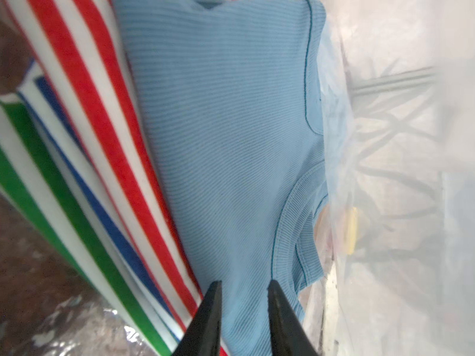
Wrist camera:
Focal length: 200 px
Query: Going by the photo, to move the blue garment at [224, 61] to where the striped cloth at [10, 153] is, would you go right or left?
A: right
B: left
Result: B
Query: If the gripper has to avoid the striped cloth at [10, 153], which way should it move vertically in the image, up or down?
A: down
B: up
Result: A
Query: The striped cloth at [10, 153] is fixed in place. Closer to the camera or farther from it: which way does the blue garment at [224, 61] have to go to reach it?
A: closer
B: farther
Result: A
Query: The striped cloth at [10, 153] won't move. To reach it, does the blue garment at [224, 61] go up or down in the image?
A: up
B: down
Result: B
